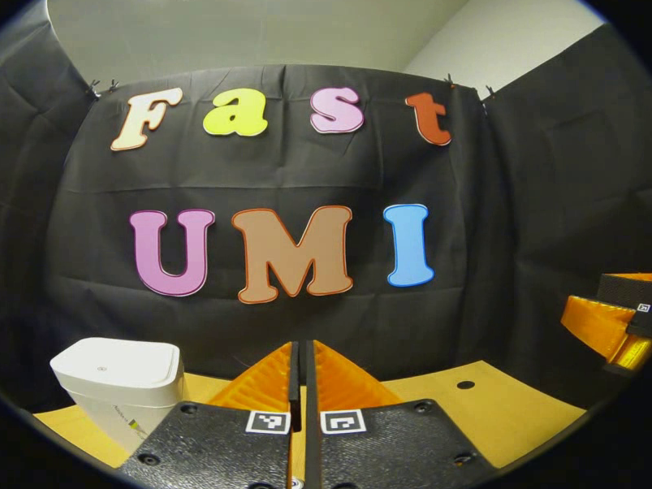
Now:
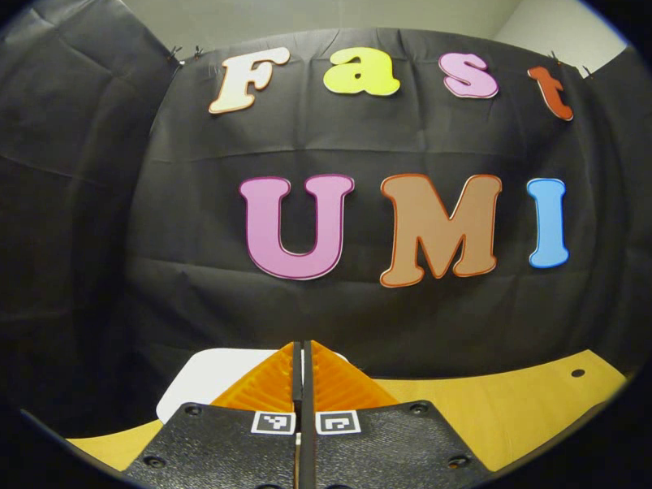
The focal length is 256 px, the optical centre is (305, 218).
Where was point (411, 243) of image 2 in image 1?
[262, 267]
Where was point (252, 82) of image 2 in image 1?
[147, 122]
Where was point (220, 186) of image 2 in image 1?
[116, 216]
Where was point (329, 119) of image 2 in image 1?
[202, 158]
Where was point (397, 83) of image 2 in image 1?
[265, 123]
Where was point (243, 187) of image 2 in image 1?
[132, 218]
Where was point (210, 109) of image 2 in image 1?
[112, 146]
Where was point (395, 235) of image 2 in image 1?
[247, 260]
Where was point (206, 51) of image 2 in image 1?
[120, 85]
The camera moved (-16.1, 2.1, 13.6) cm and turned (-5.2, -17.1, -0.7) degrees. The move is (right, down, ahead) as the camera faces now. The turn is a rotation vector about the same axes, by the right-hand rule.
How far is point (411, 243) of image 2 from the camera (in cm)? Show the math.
In image 1: (262, 267)
Lens distortion: too large to triangulate
Depth by eye ≈ 57.8 cm
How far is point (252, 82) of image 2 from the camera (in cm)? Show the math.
In image 1: (147, 122)
Lens distortion: too large to triangulate
Depth by eye ≈ 72.6 cm
